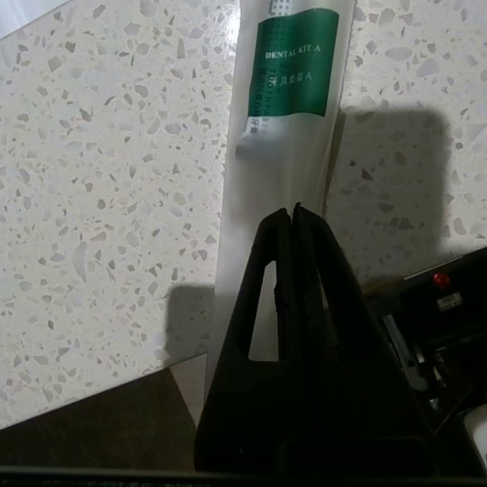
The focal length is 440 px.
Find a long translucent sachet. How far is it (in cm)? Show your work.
Position in the image: (289, 132)
Endpoints: (225, 173), (327, 183)
Size in the image = sqrt((327 - 225)^2 + (183 - 173)^2) = 102 px
Actual size ≈ 3.3 cm
Depth = focal length * actual size / size in the image = 440 * 3.3 / 102 = 14.2 cm
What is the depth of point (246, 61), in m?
0.138
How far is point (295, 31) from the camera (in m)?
0.127
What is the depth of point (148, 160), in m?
0.150
